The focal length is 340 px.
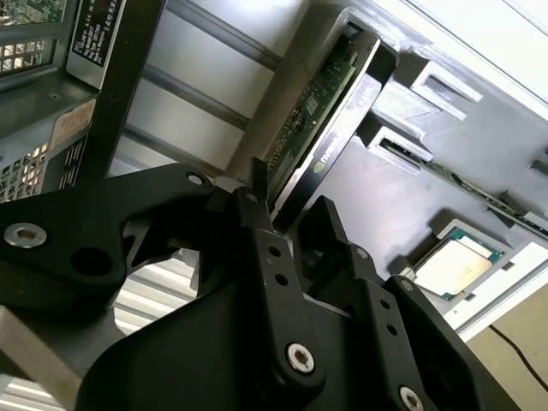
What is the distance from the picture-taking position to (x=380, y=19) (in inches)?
6.81

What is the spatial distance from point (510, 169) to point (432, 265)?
3.09 inches

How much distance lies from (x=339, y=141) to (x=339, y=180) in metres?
0.092

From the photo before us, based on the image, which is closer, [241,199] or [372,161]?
[241,199]

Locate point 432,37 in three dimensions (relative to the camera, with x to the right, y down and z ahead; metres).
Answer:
(0.085, -0.089, 0.179)

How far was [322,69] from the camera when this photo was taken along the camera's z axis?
0.492ft

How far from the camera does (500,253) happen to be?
234 millimetres

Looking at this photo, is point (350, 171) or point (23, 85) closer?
point (23, 85)

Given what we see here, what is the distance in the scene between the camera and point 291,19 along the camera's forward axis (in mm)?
176

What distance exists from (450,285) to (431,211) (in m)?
0.061

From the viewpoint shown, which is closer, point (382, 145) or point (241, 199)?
point (241, 199)

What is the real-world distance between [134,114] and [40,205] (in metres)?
0.147

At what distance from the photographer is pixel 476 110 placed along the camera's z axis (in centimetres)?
19.3

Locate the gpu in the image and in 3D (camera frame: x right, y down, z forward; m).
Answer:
[324, 119], at (0.019, -0.031, 0.123)

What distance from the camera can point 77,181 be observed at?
200 millimetres

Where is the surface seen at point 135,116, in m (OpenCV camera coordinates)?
(-0.083, -0.053, 0.203)

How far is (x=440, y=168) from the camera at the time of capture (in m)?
0.209

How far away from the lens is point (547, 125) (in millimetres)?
199
